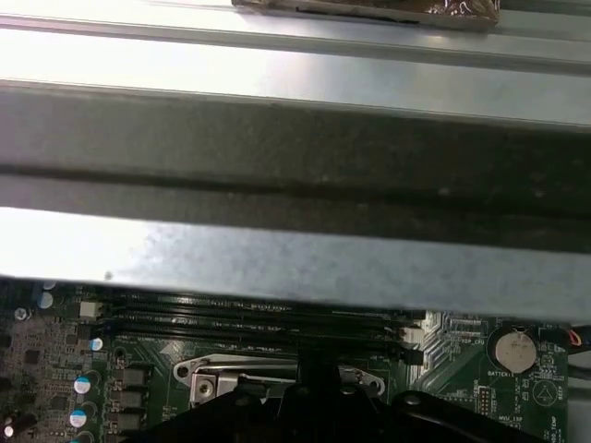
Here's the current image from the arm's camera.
does the camera sit more than 200 millimeters from the spot at (x=313, y=369)
nope

farther from camera: the spot at (x=340, y=216) or the spot at (x=371, y=355)?
the spot at (x=371, y=355)

How far from the camera would you say the spot at (x=355, y=365) is?
180 millimeters

If I'm looking through this camera, how far away is the spot at (x=524, y=335)?
177 millimeters

Could you estimate how far the spot at (x=556, y=372) is from the camera?
181 millimeters

What's the camera's distance to the spot at (x=407, y=374)?
180 millimeters

How far from the spot at (x=340, y=216) is the spot at (x=313, y=369)?
113 millimeters

